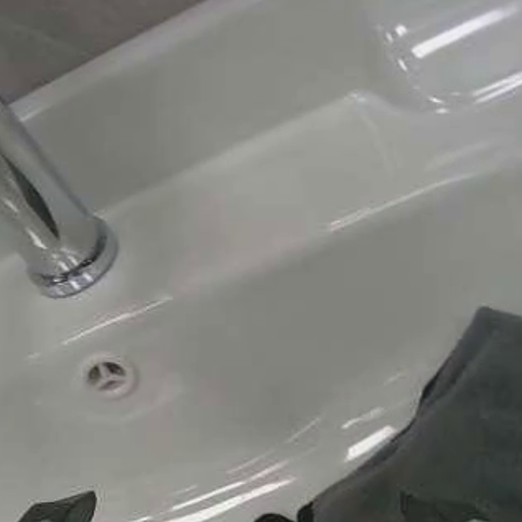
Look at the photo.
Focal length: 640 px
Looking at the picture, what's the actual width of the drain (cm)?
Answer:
About 2.7 centimeters.
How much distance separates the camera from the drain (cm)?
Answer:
About 32.9 centimeters.
